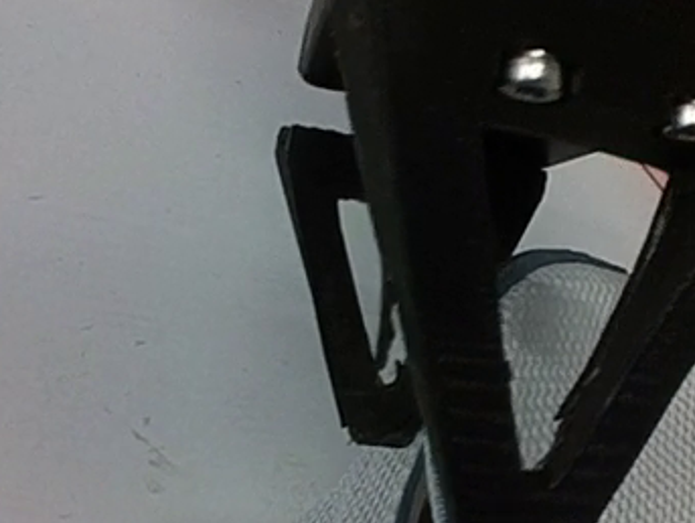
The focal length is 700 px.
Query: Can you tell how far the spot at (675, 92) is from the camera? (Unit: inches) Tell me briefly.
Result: The spot at (675, 92) lies at roughly 2.9 in from the camera.
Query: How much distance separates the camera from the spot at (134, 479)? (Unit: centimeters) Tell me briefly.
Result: The distance between the lens and the spot at (134, 479) is 24.9 cm.
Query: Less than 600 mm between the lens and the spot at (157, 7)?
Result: yes
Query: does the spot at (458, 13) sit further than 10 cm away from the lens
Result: no
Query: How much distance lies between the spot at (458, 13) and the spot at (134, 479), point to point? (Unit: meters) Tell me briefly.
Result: Taking depth into account, the spot at (458, 13) and the spot at (134, 479) are 0.229 m apart.
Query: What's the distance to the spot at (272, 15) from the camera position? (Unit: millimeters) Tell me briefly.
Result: The camera sees the spot at (272, 15) at a depth of 425 mm.
